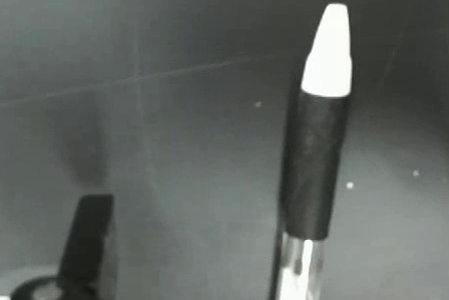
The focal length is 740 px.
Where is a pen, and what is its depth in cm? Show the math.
Position in the image: (316, 124)
Edge pixels: (280, 195), (331, 203)
Size in the image = √((331 - 280)² + (203 - 195)²) = 52 px
Actual size ≈ 1.2 cm
Depth = focal length × actual size / size in the image = 740 × 1.2 / 52 = 17.1 cm
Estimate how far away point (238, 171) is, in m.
0.177
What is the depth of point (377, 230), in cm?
18.1
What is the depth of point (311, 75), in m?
0.167
